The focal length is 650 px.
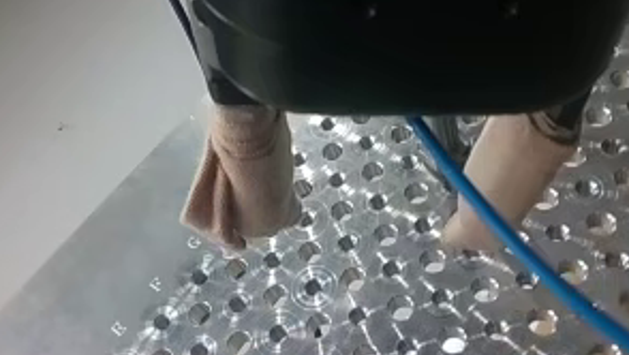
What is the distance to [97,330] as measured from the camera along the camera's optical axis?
9.51 inches

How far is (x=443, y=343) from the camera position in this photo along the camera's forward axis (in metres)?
0.206

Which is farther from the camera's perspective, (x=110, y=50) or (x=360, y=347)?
(x=110, y=50)

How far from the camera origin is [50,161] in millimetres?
1267

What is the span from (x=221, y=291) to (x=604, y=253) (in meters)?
0.132

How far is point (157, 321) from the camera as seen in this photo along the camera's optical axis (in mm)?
237

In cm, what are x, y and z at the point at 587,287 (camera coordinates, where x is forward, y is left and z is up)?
(20.2, -8.6, -3.5)

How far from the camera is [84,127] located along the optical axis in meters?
1.291

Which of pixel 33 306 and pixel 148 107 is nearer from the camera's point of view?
pixel 33 306

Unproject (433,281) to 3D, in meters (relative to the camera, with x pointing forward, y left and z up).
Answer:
(0.218, -0.040, -0.035)

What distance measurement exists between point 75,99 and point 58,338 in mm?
1183

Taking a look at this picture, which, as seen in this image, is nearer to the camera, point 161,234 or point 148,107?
point 161,234

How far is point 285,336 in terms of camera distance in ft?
0.726

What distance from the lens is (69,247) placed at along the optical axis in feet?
0.872

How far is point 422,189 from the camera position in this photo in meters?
0.239

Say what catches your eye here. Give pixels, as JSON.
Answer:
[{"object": "cable", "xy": [525, 261]}]

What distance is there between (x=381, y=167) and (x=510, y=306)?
0.072 m

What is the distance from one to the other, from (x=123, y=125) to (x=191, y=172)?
105.2 cm
